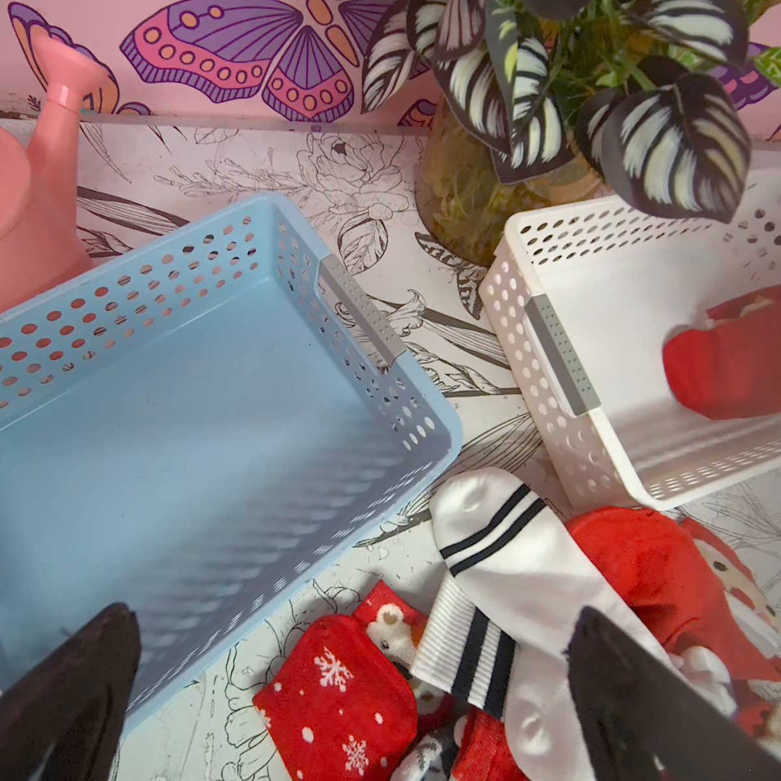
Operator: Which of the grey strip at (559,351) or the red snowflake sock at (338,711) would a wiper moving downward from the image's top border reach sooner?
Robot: the grey strip
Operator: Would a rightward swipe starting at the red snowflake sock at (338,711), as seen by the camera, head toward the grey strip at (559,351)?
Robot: yes
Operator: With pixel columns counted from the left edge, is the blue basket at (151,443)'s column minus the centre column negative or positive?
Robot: negative
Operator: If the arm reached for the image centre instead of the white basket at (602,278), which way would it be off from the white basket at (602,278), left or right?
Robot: left
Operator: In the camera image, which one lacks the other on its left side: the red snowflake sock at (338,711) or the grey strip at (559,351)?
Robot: the red snowflake sock
